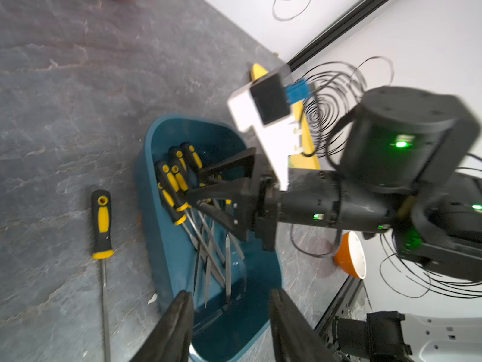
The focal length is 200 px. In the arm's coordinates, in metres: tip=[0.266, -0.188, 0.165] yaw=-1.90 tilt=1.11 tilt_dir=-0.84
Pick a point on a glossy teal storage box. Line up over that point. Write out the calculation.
Glossy teal storage box: pixel (162, 248)
Going straight down, the gripper lands at: (117, 289)
Error right in the picture ≈ 0.011 m
Error up in the picture ≈ 0.031 m
Picture right, in the arm's axes = (cos(yaw), sin(yaw)) = (cos(-1.90), sin(-1.90)) = (-0.323, -0.946)
Picture up, in the arm's axes = (-sin(yaw), cos(yaw)) = (0.946, -0.323)
Move = error right · picture right + error up · picture up = 0.011 · (-0.323, -0.946) + 0.031 · (0.946, -0.323) = (0.026, -0.020) m
Target = tip + move = (0.266, -0.188) + (0.026, -0.020) = (0.292, -0.208) m
Distance to move = √(0.026² + (-0.020)²) = 0.033 m
Lined up to begin with (within 0.02 m)? 0.033 ≥ 0.02, so no
